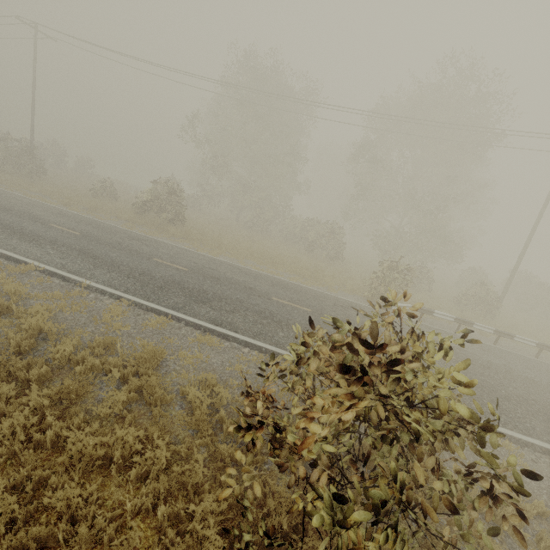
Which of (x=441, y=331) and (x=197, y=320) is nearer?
(x=197, y=320)

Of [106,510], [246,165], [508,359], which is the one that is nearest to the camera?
[106,510]

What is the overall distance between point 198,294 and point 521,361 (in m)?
14.6

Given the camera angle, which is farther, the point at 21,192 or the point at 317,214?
the point at 317,214

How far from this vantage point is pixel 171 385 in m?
6.16

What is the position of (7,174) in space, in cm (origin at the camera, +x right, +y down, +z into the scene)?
(-2278, -859, 2341)

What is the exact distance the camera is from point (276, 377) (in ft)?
15.4

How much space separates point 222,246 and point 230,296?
334 inches

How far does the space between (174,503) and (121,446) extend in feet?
3.99

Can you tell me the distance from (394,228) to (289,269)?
15672mm

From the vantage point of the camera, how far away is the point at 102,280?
380 inches

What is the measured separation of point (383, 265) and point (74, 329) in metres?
14.5

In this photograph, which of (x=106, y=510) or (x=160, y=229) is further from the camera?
(x=160, y=229)

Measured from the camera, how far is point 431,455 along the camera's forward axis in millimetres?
2910

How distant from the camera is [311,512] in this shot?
306 cm

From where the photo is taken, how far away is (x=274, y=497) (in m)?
4.59

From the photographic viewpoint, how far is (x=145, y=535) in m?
3.76

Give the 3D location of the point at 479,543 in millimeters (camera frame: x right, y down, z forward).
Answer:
(3232, 4234, 4336)

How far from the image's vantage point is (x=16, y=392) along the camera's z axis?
5.21 metres

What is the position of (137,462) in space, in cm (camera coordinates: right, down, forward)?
(-230, 315, 461)

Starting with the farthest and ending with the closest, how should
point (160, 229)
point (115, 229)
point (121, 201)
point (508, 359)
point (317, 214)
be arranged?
point (317, 214) → point (121, 201) → point (160, 229) → point (115, 229) → point (508, 359)

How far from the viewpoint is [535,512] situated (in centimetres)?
518
